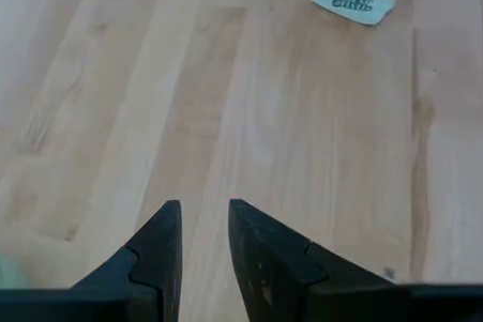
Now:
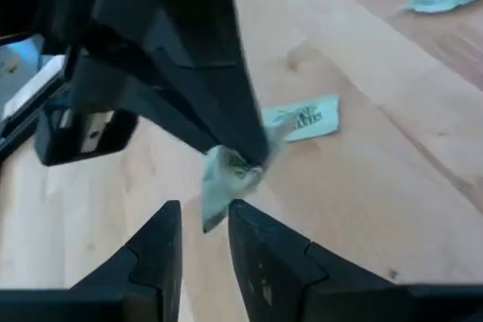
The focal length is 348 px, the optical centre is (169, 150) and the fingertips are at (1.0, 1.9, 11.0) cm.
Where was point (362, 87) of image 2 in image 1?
[417, 8]
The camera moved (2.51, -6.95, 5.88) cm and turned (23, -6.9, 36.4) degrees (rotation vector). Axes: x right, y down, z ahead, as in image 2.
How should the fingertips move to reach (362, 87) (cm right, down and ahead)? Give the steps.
In image 1: (417, 8)
Lens distortion: small
Corrected for the turn = (417, 8) rotated by (-23, 6.9, -36.4) degrees = (353, 23)
Shift in y = 23 − 87 = -64 px
Pixels from centre = 23 − 150 = -127 px
Depth = (focal length × move down − pixels from centre × move ahead) ÷ shift = (348 × (-6.95) − (-127) × 5.88) ÷ (-64) = (-2418.6 − (-746.76)) ÷ (-64) = -1671.84 ÷ (-64) = 26.1 cm
Right of the camera = (x − centre x) × depth ÷ focal length = (362 − 169) × 26.1 ÷ 348 = 14.5 cm
Down from the camera = (y − centre y) × depth ÷ focal length = (87 − 150) × 26.1 ÷ 348 = -4.7 cm
From the fingertips = (right, down, depth) − fingertips = (14.5, -4.7, 26.1) − (1.0, 1.9, 11.0) = (13.5, -6.6, 15.1) cm
If I closed now, would that point be between the fingertips? no
